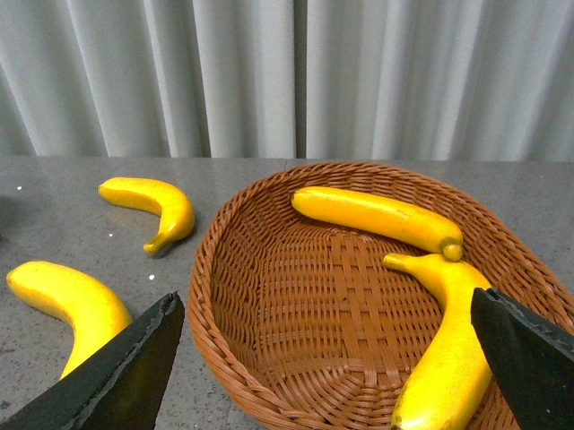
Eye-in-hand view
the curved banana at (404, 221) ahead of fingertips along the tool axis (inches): 9.1
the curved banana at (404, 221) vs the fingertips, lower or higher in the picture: higher
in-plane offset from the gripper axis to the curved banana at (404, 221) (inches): right 4.2, then down 4.4
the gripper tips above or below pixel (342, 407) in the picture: above
